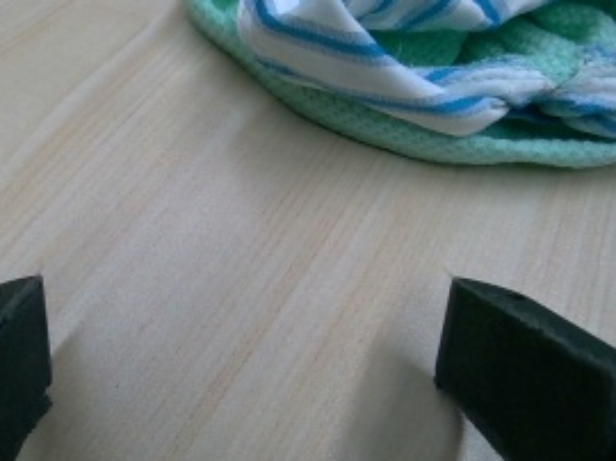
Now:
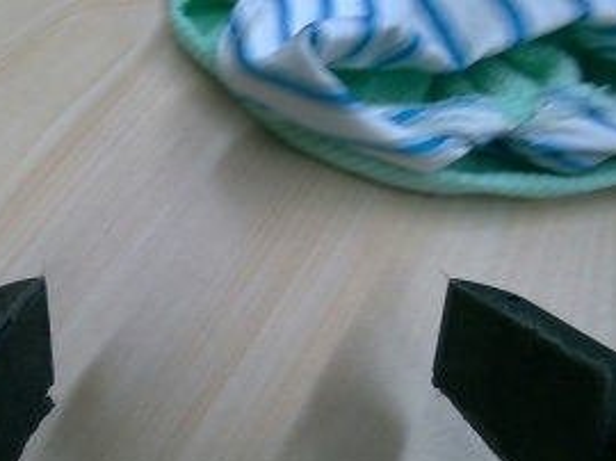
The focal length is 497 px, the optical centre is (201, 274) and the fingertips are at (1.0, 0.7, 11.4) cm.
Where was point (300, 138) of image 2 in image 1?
[321, 107]
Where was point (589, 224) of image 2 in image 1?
out of view
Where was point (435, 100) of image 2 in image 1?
[467, 62]
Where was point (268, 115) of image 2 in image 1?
[288, 83]
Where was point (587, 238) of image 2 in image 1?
out of view
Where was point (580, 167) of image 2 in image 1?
out of view
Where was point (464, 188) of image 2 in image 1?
[500, 154]
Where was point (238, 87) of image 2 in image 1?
[258, 52]
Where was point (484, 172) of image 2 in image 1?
[521, 139]
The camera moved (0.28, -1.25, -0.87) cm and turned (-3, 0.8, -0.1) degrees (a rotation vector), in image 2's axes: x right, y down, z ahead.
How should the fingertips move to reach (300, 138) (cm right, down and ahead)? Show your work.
Same point in image 1: (321, 107)
Lens distortion: small
Without the rotation = (321, 107) rotated by (3, -0.8, 0.1) degrees = (316, 78)
Shift in y = 78 − 138 = -60 px
Pixels from centre = 78 − 274 = -196 px
Depth = (focal length × move down − pixels from centre × move ahead) ÷ shift = (497 × (-1.25) − (-196) × (-0.87)) ÷ (-60) = (-621.25 − 170.52) ÷ (-60) = -791.77 ÷ (-60) = 13.2 cm
Right of the camera = (x − centre x) × depth ÷ focal length = (300 − 201) × 13.2 ÷ 497 = 2.6 cm
Down from the camera = (y − centre y) × depth ÷ focal length = (138 − 274) × 13.2 ÷ 497 = -3.6 cm
From the fingertips = (right, down, depth) − fingertips = (2.6, -3.6, 13.2) − (1.0, 0.7, 11.4) = (1.6, -4.3, 1.8) cm
Would closing now pinch that exact spot? no
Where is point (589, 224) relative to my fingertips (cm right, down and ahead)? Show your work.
Same point in image 1: out of view, so can't triangulate
Depth by eye ≈ 13.4 cm
Right of the camera = (x − centre x) × depth ÷ focal length = (589 − 201) × 13.4 ÷ 497 = 10.5 cm
Down from the camera = (y − centre y) × depth ÷ focal length = (224 − 274) × 13.4 ÷ 497 = -1.3 cm
From the fingertips = (right, down, depth) − fingertips = (10.5, -1.3, 13.4) − (1.0, 0.7, 11.4) = (9.5, -2.0, 2.0) cm
Would closing now pinch that exact spot? no
